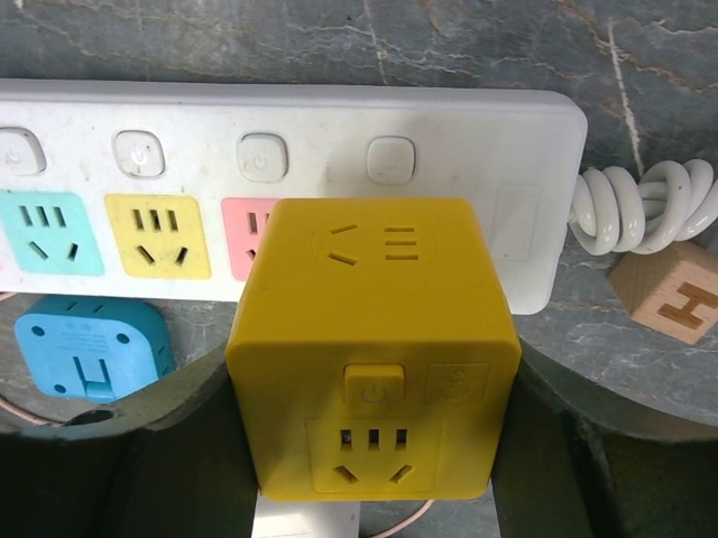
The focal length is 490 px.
1. Is the point at [286, 304] more than 2 inches from where the picture was taken?
Options: Yes | No
Yes
2. how much farther is the point at [432, 141] compared to the point at [311, 219]
Roughly is fine.
1 inch.
3. Roughly how much farther back than the point at [419, 491] is the point at [169, 193]?
Options: 2 inches | 1 inch
2 inches
